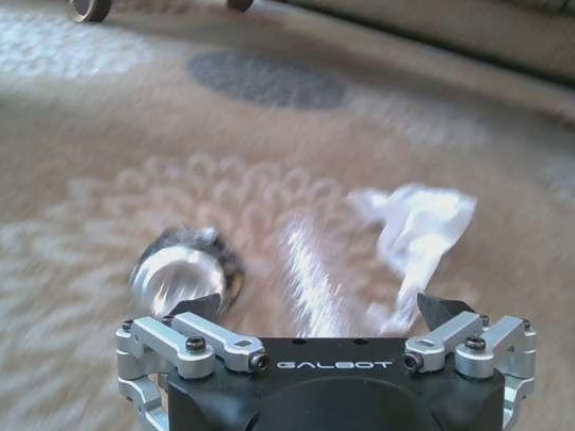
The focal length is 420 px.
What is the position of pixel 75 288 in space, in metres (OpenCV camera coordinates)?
(-0.169, 0.058, 0.336)

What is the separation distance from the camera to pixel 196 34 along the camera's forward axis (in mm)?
1113

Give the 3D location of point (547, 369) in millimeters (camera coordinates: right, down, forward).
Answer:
(229, 136, 360)

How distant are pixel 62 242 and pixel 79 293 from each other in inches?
2.69

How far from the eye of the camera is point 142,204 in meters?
0.445

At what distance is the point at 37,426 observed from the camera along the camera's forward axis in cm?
24.8

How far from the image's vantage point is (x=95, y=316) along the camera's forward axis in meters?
0.318

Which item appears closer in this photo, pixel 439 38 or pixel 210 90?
pixel 210 90

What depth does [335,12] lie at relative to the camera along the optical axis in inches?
72.25

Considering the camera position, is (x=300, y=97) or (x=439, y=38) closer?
(x=300, y=97)

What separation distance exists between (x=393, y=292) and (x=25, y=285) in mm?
318

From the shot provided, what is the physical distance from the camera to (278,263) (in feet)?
1.343

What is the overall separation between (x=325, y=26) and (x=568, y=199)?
1.279 metres

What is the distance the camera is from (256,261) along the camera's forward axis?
1.332 feet

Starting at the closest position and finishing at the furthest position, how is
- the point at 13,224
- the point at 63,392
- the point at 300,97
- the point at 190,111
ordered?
the point at 63,392
the point at 13,224
the point at 190,111
the point at 300,97

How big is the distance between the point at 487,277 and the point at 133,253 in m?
0.369

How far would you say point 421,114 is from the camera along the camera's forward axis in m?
0.922
